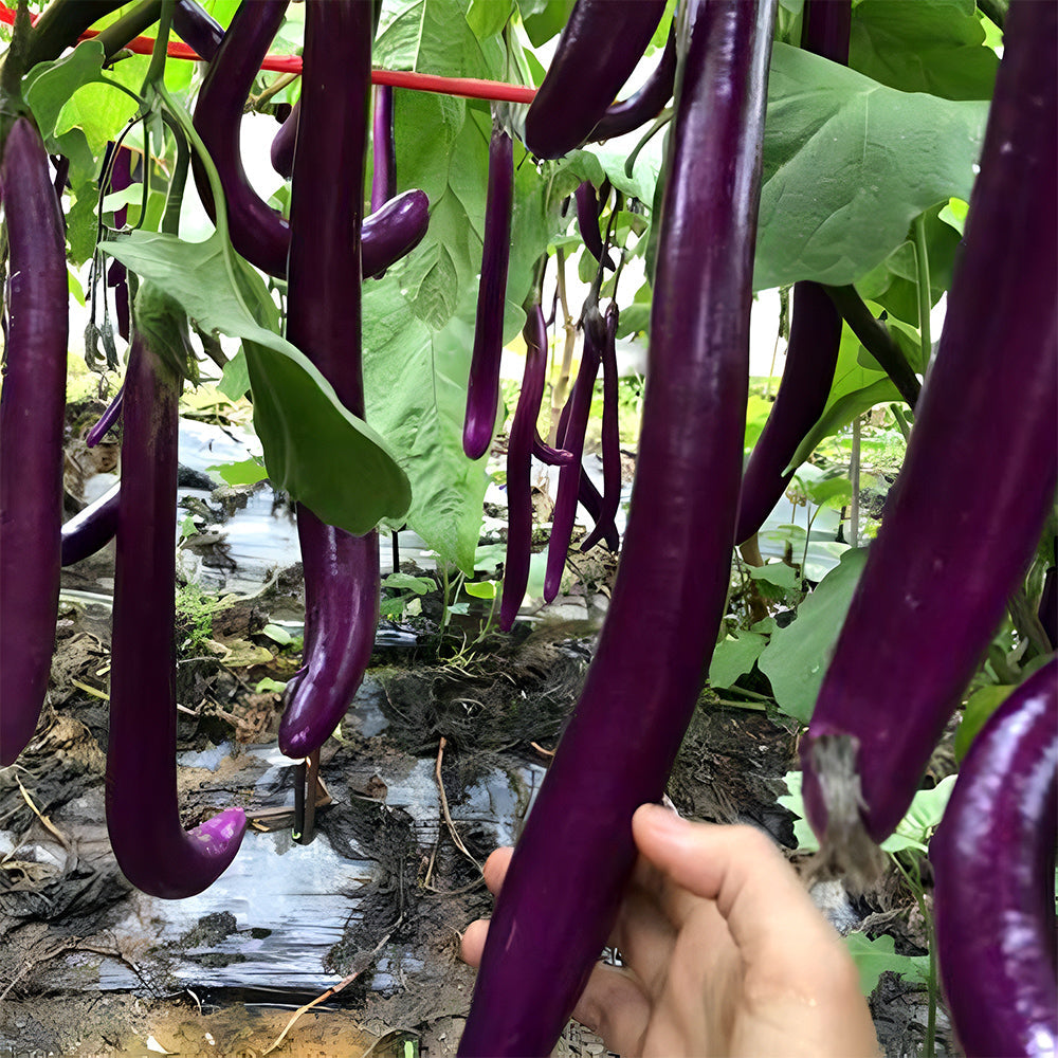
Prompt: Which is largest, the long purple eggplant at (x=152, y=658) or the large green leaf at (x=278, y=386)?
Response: The long purple eggplant.

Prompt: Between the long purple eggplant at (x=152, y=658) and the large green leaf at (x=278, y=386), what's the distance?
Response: Approximately 16.8 centimetres.

